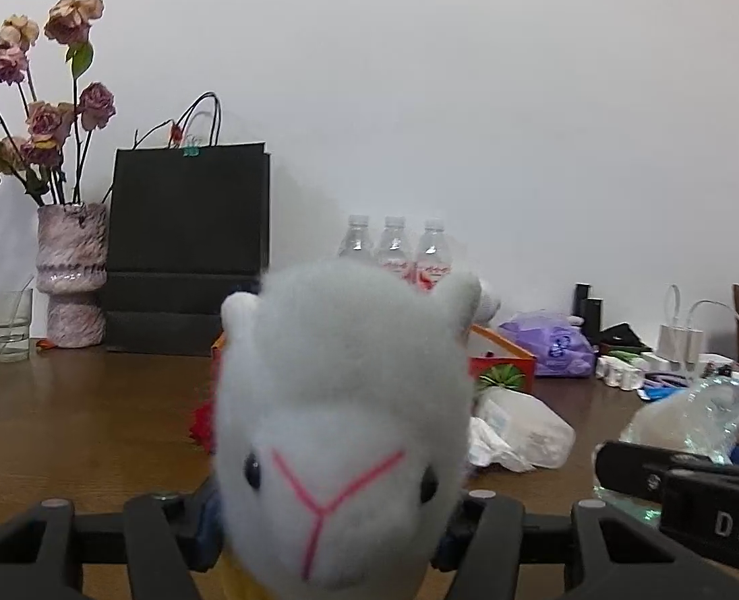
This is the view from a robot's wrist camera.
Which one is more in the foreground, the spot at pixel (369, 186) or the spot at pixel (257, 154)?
The spot at pixel (257, 154) is nearer the lens.
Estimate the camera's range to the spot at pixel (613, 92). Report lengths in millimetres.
The spot at pixel (613, 92) sits about 862 millimetres away.
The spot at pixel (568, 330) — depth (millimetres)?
Roughly 734 millimetres.
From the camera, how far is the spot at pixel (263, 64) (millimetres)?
That's 796 millimetres.
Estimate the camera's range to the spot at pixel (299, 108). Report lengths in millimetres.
That's 811 millimetres.
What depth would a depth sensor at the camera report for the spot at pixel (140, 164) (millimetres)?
The spot at pixel (140, 164) sits about 698 millimetres away.
